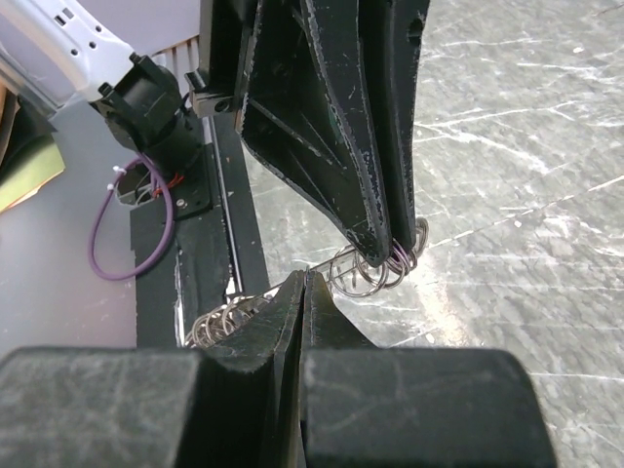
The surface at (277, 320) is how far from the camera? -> 0.095 metres from the camera.
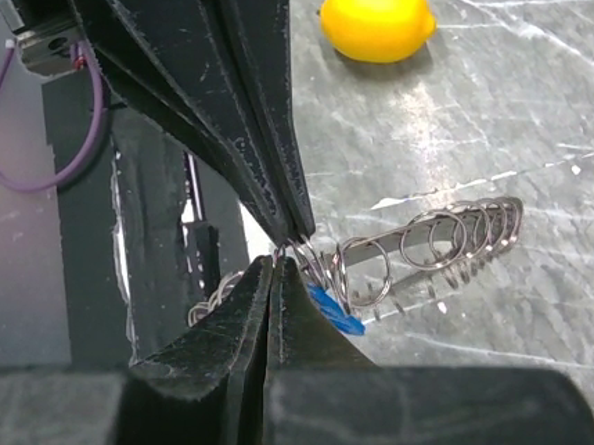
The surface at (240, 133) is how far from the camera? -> 0.136 metres from the camera.
